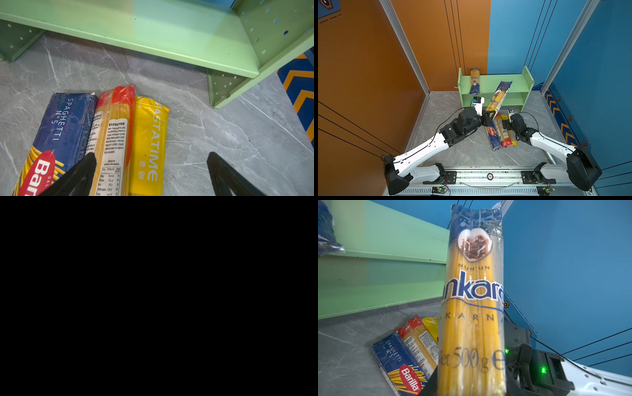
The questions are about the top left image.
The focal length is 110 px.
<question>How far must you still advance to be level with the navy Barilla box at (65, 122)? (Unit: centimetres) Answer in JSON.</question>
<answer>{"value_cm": 8.0}</answer>
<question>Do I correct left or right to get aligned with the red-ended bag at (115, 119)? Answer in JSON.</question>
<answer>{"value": "left"}</answer>
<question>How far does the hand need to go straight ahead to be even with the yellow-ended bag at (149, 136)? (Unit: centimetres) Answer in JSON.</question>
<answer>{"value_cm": 7.9}</answer>
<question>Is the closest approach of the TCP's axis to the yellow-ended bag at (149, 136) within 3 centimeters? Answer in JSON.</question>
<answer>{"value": false}</answer>
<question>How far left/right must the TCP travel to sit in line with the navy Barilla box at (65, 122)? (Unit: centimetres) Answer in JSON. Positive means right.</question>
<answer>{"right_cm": -14.0}</answer>
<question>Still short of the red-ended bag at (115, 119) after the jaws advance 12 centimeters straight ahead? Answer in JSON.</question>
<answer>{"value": false}</answer>
